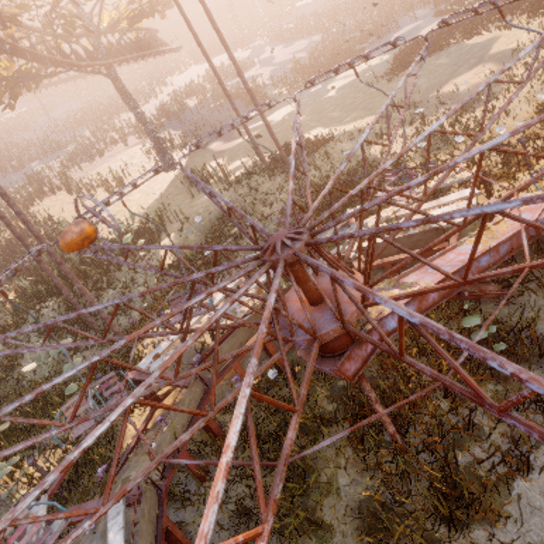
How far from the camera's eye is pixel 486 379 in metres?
6.22

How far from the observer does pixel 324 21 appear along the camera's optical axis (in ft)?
131

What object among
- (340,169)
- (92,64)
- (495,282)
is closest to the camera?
(340,169)

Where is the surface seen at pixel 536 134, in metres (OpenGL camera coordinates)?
(6.56, 3.44, -10.79)

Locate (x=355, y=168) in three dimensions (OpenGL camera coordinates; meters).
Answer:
(2.49, 3.10, -13.05)

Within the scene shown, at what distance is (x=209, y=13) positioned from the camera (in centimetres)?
1252

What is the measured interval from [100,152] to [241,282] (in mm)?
26012

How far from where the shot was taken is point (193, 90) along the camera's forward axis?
122 feet

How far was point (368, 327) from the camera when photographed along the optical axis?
4.94 m

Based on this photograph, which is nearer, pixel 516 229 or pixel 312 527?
pixel 312 527

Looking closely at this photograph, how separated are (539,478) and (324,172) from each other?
35.7 ft

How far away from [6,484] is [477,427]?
32.9 feet

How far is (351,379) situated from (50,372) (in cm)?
1197

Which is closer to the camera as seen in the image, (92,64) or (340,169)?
(340,169)

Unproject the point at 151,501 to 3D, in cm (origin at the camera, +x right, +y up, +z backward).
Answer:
(-158, -297, -627)

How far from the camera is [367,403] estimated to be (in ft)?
21.3

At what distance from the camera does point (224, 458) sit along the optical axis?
7.75ft

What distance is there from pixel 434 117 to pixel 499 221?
879 centimetres

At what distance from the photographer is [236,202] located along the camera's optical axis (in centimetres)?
1641

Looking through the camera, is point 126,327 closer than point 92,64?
Yes

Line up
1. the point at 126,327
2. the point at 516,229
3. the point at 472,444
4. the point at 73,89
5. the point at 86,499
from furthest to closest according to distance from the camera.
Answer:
1. the point at 73,89
2. the point at 126,327
3. the point at 86,499
4. the point at 516,229
5. the point at 472,444

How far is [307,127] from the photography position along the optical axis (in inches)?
797

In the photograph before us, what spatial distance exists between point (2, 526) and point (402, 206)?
3.75m
